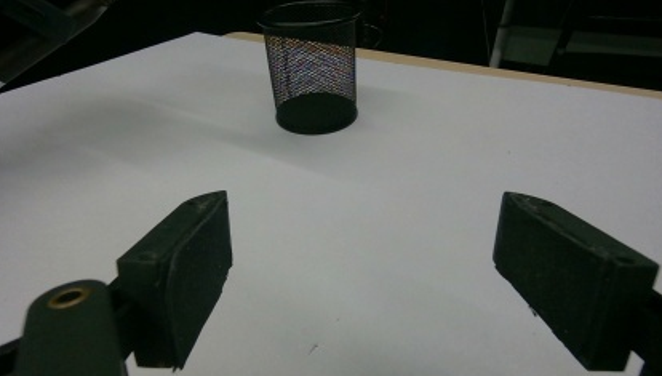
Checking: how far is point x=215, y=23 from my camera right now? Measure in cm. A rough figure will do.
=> 153 cm
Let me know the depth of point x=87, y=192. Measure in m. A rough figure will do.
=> 0.27 m
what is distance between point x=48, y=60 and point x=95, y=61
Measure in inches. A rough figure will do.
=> 5 in
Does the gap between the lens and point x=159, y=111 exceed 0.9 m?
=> Nope
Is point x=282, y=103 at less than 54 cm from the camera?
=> Yep
